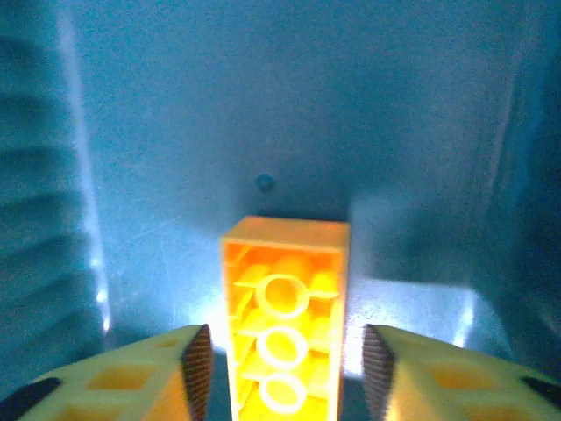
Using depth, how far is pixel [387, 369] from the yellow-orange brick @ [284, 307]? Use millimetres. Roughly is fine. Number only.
29
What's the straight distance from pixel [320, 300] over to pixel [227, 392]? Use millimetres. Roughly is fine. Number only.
67
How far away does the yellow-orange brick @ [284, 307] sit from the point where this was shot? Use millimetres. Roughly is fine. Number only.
91
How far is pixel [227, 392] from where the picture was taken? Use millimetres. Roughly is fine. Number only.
134
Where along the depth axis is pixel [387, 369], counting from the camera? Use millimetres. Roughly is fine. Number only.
74
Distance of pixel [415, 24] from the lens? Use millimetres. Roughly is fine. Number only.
85
